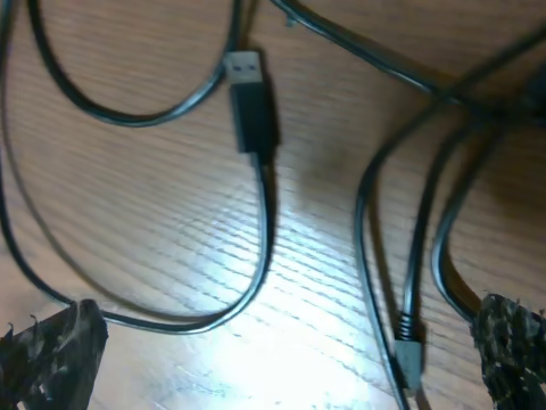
the spot at (438, 190) observed depth (m): 0.133
camera range to the spot at (145, 368) (m): 0.196
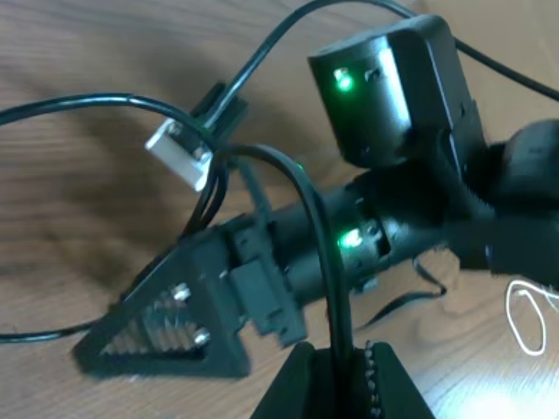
the spot at (322, 402) observed depth (m): 0.079
camera range to the spot at (194, 131) (m): 0.246
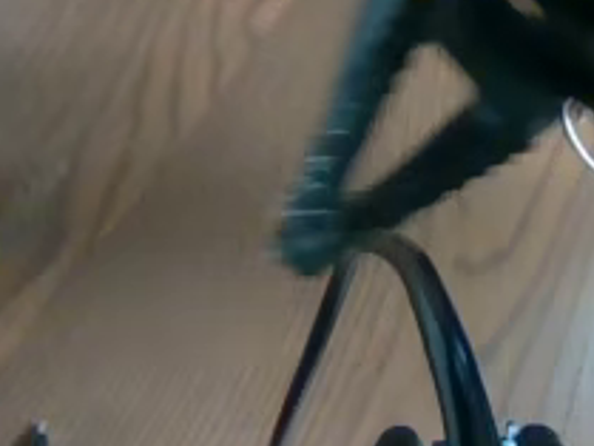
the spot at (444, 214) observed depth (m): 0.598
camera range to the spot at (217, 123) (m): 0.597
